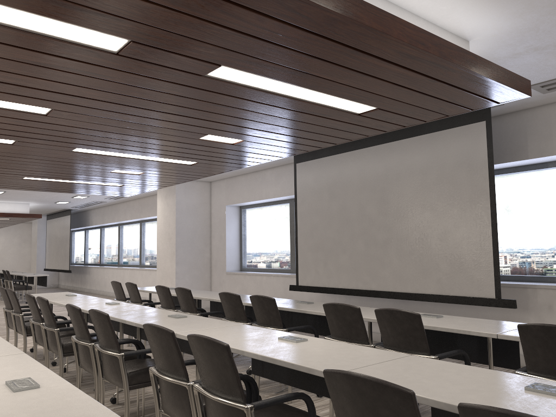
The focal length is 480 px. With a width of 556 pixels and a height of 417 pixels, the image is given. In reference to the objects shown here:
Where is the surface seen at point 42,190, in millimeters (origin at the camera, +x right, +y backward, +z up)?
(-4112, -8393, 321)

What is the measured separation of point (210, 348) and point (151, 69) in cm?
174

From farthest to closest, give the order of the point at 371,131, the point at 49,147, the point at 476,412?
the point at 49,147
the point at 371,131
the point at 476,412

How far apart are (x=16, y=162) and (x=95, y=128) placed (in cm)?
213

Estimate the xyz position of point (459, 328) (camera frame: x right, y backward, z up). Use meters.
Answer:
(1.26, -3.33, -0.83)

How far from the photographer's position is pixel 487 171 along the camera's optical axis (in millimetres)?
5235

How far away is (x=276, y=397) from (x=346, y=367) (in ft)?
1.17

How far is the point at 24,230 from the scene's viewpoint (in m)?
23.5

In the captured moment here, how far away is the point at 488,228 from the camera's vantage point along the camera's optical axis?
519cm

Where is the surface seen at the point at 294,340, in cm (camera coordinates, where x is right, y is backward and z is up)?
(10, -293, -80)

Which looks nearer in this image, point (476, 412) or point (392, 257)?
point (476, 412)

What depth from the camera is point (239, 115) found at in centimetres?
401

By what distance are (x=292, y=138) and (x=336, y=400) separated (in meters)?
3.45

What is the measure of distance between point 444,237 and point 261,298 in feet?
8.05

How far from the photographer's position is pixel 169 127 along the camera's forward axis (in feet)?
14.2

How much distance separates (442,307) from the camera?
6.28 metres

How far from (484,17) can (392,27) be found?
3.89 ft

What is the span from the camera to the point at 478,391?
1.86m

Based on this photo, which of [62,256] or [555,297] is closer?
[555,297]

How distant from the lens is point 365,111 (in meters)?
3.96

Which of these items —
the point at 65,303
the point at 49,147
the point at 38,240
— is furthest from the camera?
the point at 38,240

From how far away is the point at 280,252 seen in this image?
9.55 meters

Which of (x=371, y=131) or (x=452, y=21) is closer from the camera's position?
(x=452, y=21)
